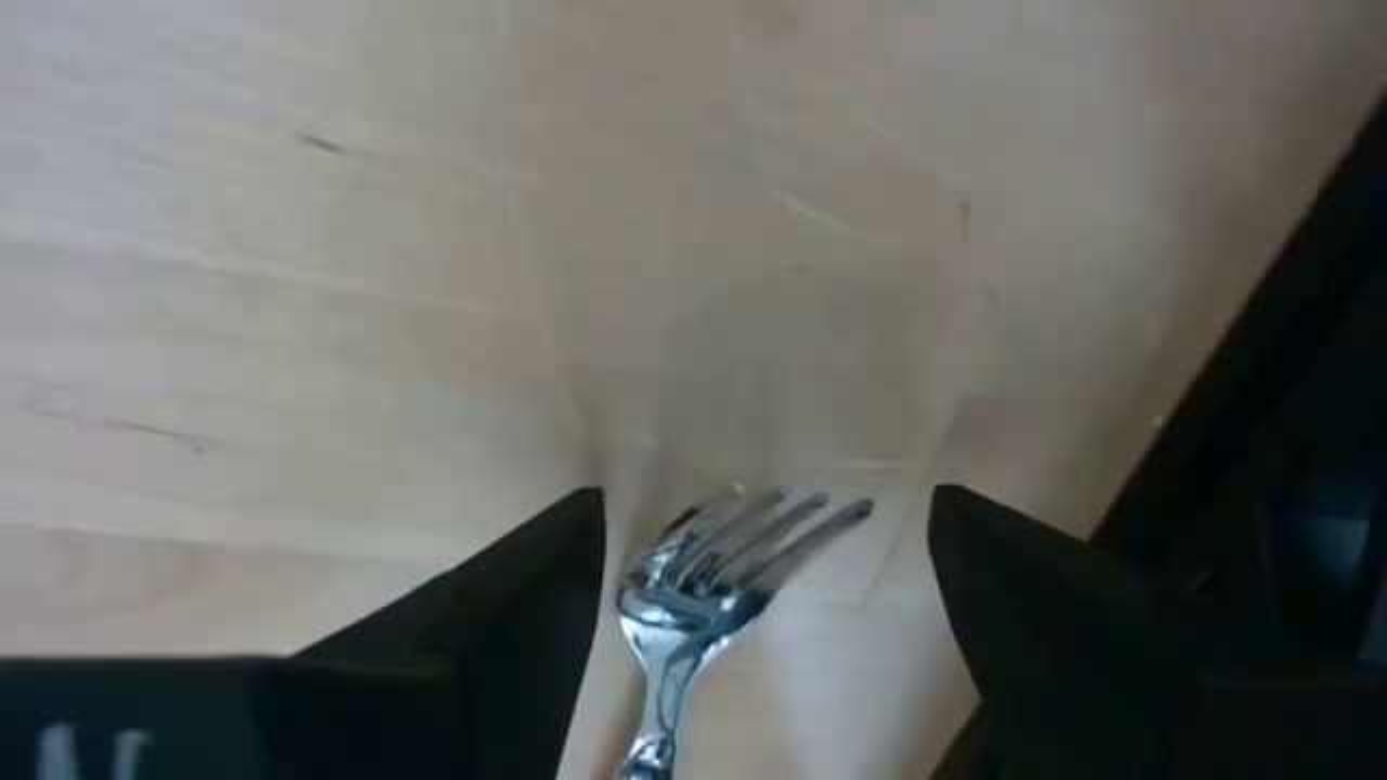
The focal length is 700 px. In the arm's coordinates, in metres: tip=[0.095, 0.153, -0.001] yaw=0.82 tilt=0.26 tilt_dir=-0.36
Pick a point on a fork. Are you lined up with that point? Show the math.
Fork: at (705, 586)
Where the gripper would land: (760, 493)
Error right in the picture ~ -0.010 m
Error up in the picture ~ -0.016 m
Picture right, in the arm's axes = (cos(yaw), sin(yaw)) = (cos(0.82), sin(0.82)) = (0.682, 0.731)
Picture up, in the arm's axes = (-sin(yaw), cos(yaw)) = (-0.731, 0.682)
Move = error right * picture right + error up * picture up = -0.010 * (0.682, 0.731) + (-0.016) * (-0.731, 0.682) = (0.005, -0.018) m
Target = tip + move = (0.095, 0.153) + (0.005, -0.018) = (0.100, 0.135) m
Length of the move = sqrt(0.005**2 + (-0.018)**2) = 0.019 m
Lined up (within 0.02 m)? 0.019 < 0.02, so yes
